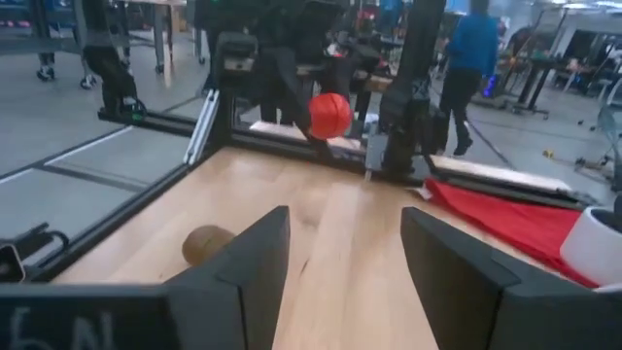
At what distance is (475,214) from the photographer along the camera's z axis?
0.513 m

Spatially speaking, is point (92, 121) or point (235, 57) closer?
point (235, 57)

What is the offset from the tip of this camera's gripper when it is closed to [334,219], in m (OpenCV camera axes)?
(0.026, 0.052, 0.357)

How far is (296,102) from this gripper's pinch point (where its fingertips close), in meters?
0.213

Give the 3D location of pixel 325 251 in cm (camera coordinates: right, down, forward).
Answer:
(1.9, 10.1, 39.8)

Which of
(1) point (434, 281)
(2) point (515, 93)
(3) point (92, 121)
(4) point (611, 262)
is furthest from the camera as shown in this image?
(2) point (515, 93)

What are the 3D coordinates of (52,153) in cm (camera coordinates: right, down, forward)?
(-180.6, -12.7, 219.5)

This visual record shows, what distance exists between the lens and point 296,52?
1.081ft

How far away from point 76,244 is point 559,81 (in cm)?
623.7

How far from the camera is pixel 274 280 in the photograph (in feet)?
0.289

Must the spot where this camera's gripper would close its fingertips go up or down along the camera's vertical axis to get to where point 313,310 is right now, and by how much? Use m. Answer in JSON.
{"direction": "down", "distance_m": 0.121}

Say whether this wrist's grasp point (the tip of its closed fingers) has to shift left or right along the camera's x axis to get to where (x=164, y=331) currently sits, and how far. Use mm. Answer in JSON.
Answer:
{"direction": "left", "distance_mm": 28}

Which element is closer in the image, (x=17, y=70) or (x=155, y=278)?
(x=155, y=278)

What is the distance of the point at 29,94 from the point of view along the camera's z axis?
3170mm

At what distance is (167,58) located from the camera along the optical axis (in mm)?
4182

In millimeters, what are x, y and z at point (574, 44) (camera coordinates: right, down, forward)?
(3606, -1725, 4247)

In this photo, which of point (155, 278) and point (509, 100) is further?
point (509, 100)

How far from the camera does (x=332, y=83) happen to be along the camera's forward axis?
334 millimetres

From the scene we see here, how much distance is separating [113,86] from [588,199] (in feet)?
3.166

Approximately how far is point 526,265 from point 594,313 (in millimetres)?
26

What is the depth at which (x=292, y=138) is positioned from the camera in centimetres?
67.8

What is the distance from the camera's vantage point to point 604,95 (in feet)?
14.407

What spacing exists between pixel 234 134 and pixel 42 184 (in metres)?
1.869

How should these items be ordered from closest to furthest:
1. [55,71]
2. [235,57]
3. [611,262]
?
[235,57] < [611,262] < [55,71]

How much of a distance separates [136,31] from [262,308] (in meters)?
5.188

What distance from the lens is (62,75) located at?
367.5 cm

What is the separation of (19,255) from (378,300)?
34.4 centimetres
